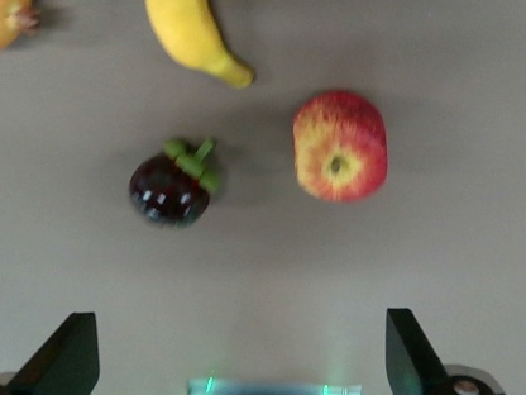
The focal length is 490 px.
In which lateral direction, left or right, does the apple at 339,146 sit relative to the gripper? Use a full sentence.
Aligning the TCP with the apple at 339,146 requires a shift to the right.

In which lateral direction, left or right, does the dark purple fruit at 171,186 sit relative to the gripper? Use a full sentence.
Aligning the TCP with the dark purple fruit at 171,186 requires a shift to the left.

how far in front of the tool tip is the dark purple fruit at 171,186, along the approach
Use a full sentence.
To be level with the dark purple fruit at 171,186, the gripper must still advance 0.198 m.

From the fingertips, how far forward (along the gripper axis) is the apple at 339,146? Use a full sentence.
Along the tool axis, the apple at 339,146 sits beyond the tool tip by 0.158 m.

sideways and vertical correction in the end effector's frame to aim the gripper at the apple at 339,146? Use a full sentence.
It's 0.051 m to the right and 0.042 m up in the gripper's frame.

